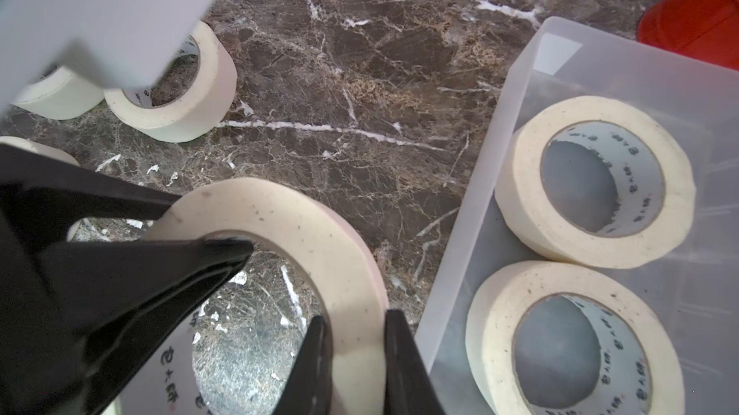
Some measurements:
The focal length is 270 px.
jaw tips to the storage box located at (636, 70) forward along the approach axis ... 16.2 cm.
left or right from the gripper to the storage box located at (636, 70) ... Right.
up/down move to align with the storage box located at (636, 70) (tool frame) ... Up by 6.2 cm.
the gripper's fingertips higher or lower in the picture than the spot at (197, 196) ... Lower.
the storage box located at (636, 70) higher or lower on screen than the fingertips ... Higher.
